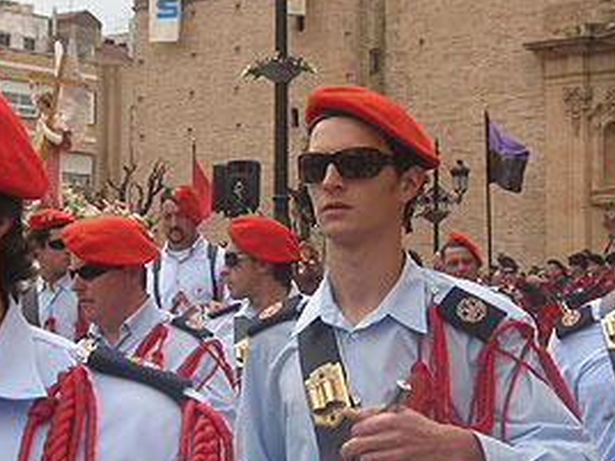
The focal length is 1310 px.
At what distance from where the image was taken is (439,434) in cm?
280

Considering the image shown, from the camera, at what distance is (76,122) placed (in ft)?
210

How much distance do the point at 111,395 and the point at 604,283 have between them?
18494 mm

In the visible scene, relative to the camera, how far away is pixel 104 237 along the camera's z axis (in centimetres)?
615

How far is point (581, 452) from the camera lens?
127 inches

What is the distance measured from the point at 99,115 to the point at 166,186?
438 centimetres

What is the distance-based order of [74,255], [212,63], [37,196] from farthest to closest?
[212,63], [74,255], [37,196]

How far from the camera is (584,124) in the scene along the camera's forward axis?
89.3ft

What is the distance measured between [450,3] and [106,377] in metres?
28.3

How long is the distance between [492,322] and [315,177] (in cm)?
60

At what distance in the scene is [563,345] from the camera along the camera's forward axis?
4.83 metres

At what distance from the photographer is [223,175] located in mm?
15768

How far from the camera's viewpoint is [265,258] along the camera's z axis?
24.7ft

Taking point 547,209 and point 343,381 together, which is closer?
point 343,381

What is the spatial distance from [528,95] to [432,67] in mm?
2509

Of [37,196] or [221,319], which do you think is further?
[221,319]

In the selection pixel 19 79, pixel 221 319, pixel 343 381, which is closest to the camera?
pixel 343 381

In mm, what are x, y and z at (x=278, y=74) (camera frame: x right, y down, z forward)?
(-307, -1671, 13946)

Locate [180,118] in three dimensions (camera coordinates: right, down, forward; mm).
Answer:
(-3229, -2853, 33057)

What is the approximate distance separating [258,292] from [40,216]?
1947 millimetres

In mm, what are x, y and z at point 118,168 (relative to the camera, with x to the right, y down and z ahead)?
(-5103, -1673, 35178)

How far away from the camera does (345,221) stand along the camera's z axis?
343 centimetres

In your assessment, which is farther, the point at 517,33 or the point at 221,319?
the point at 517,33
